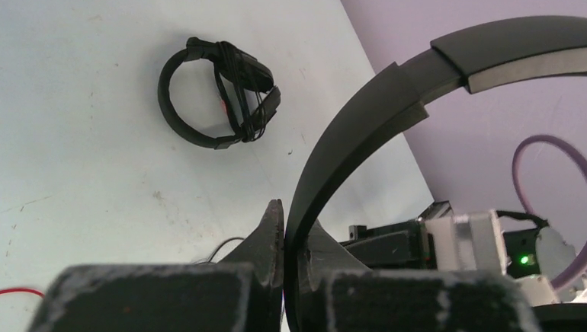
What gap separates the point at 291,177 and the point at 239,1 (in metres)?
0.347

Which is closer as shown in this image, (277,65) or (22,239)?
(22,239)

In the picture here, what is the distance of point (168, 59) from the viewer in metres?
0.456

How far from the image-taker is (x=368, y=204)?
0.669 m

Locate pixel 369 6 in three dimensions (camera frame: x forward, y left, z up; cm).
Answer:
(81.7, -19.0, 40.0)

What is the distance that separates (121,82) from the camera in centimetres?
44.3

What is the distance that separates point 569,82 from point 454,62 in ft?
2.403

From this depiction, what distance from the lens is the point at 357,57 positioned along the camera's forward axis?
2.605 feet

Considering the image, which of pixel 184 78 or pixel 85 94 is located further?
pixel 184 78

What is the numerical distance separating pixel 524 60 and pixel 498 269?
18.0 centimetres

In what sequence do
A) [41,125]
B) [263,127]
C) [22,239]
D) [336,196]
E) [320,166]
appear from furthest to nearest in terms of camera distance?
[336,196] > [263,127] > [41,125] > [22,239] > [320,166]

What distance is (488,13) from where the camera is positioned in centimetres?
65.1

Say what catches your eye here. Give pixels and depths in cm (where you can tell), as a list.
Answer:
- band [369, 113]
- bulkier black headset [219, 90]: 51.9 cm

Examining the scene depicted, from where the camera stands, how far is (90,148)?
1.308 ft

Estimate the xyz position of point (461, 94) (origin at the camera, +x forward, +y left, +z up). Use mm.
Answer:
(736, -382, 164)

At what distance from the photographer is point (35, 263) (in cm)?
33.9

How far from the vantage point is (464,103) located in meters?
0.738

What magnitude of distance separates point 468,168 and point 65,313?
34.23 inches
